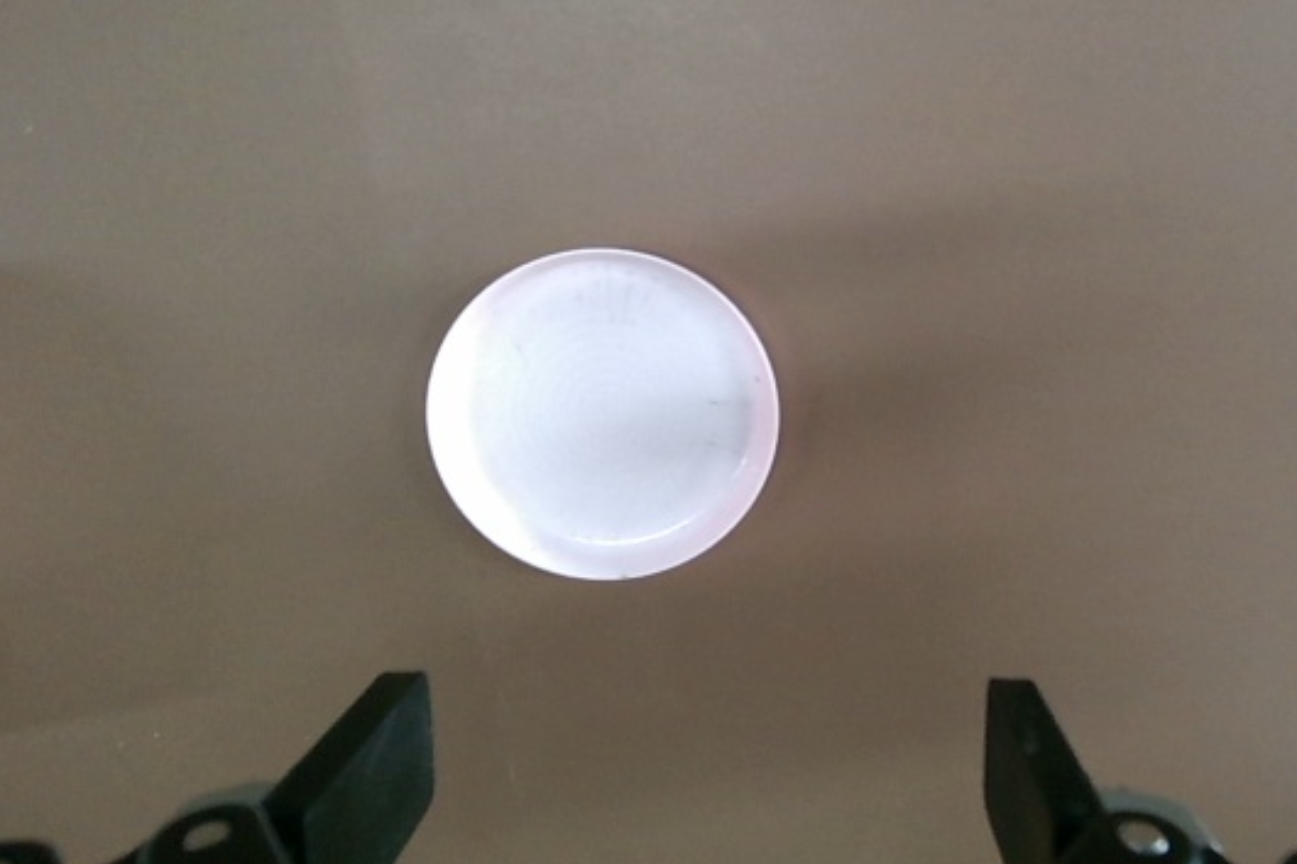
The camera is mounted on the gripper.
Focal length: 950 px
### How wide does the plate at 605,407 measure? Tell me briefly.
Best guess: 18.5 cm.

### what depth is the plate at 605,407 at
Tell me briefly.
51.7 cm or so.

